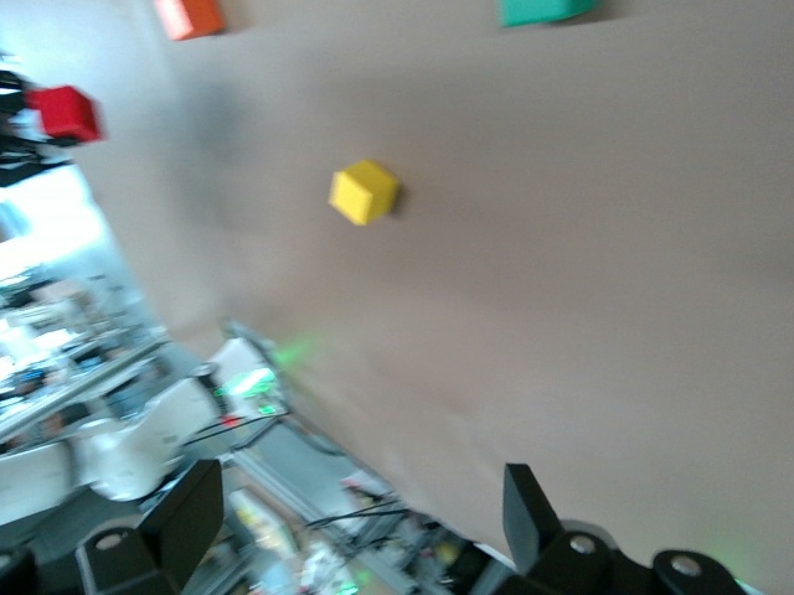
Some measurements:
* **grip width for the block at (365, 189):** 0.073 metres
* **measured depth of the block at (365, 189):** 0.534 metres
